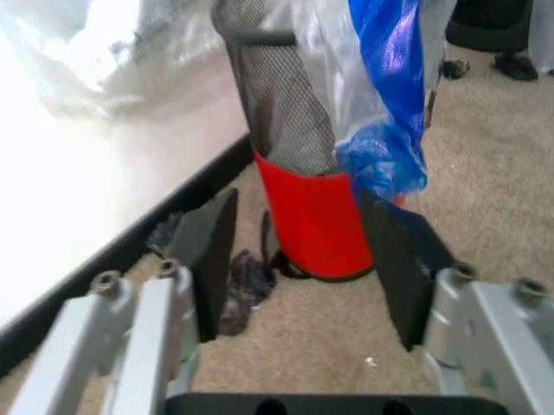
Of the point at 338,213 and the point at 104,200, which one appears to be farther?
the point at 104,200

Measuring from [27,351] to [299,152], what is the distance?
41.4 cm

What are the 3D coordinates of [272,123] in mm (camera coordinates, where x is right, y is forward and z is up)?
(-2, 230, 52)

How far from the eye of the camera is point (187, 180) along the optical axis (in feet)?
1.53

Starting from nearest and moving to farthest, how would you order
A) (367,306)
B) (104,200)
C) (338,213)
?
(338,213), (367,306), (104,200)

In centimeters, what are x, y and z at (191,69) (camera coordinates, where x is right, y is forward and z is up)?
(-10.7, 35.7, 13.3)

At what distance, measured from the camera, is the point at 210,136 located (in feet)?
1.52

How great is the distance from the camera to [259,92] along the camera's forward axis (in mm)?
220

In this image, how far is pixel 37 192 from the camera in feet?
1.12

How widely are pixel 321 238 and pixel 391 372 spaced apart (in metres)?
0.13

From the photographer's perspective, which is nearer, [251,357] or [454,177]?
[251,357]

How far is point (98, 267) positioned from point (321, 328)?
33.6 centimetres

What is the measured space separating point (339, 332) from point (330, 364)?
28 mm

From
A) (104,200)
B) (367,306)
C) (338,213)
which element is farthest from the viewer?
(104,200)

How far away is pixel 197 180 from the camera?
0.48m

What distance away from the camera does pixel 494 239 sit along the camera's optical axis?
34.8 centimetres

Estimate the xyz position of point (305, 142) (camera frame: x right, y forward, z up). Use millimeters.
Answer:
(25, 226, 40)

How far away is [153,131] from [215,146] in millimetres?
105

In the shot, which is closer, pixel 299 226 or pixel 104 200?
pixel 299 226

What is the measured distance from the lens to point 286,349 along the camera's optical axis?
324 mm

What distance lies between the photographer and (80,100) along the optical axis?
0.974 ft

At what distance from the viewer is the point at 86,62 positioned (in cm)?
28.3

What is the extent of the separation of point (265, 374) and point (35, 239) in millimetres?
322
